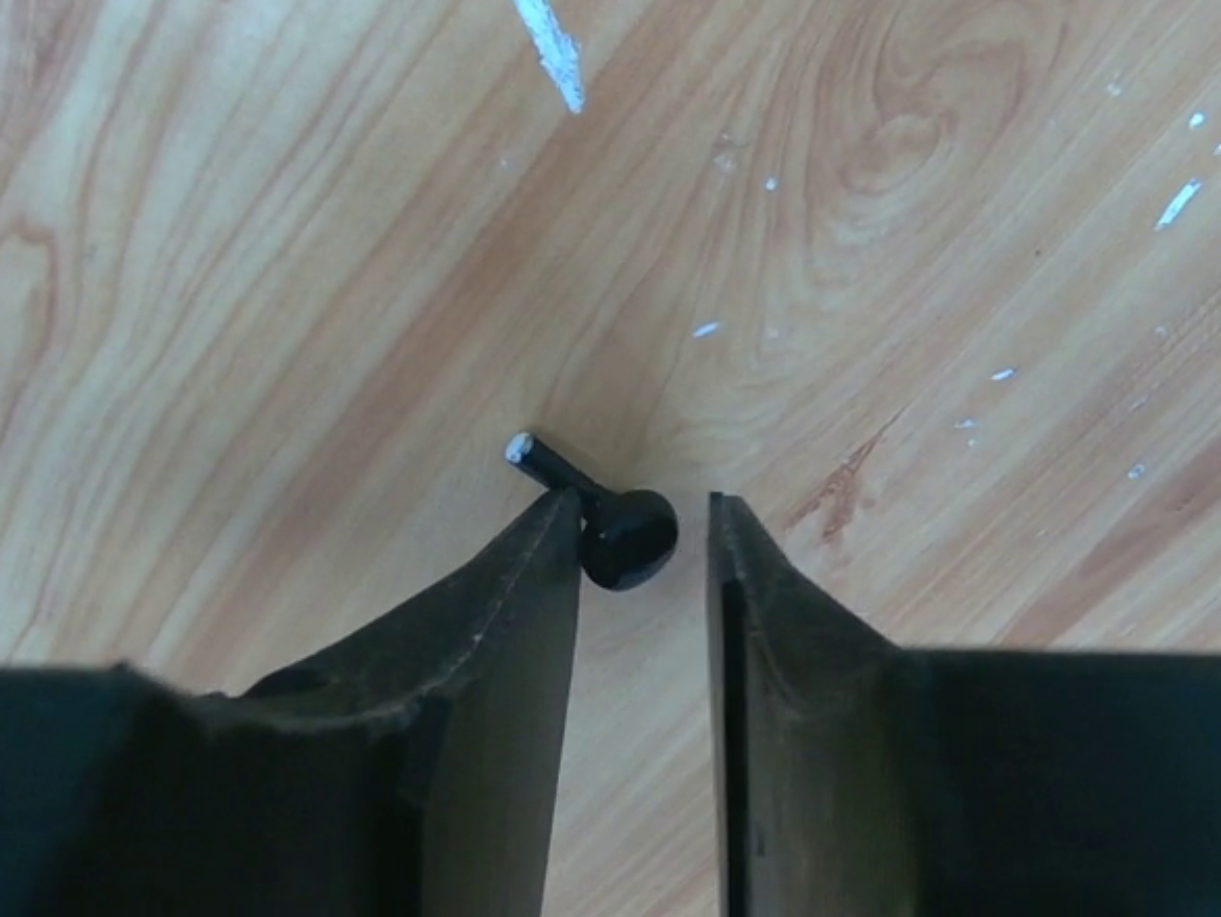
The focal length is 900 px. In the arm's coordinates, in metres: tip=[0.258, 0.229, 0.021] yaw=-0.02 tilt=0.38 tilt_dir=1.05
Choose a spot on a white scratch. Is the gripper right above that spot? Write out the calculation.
White scratch: at (536, 11)
Spot straight below the gripper: (631, 507)
Gap right in the picture ≈ -0.010 m
Gap up in the picture ≈ 0.078 m
Picture right, in the arm's axes = (cos(yaw), sin(yaw)) = (cos(-0.02), sin(-0.02)) = (1.000, -0.020)
Picture up, in the arm's axes = (-sin(yaw), cos(yaw)) = (0.020, 1.000)
Move = gap right * picture right + gap up * picture up = -0.010 * (1.000, -0.020) + 0.078 * (0.020, 1.000) = (-0.008, 0.078) m
Goal = tip + move = (0.258, 0.229) + (-0.008, 0.078) = (0.250, 0.307) m
Distance to move = sqrt((-0.008)^2 + 0.078^2) = 0.078 m
Lined up (within 0.02 m)? 0.078 >= 0.02, so no
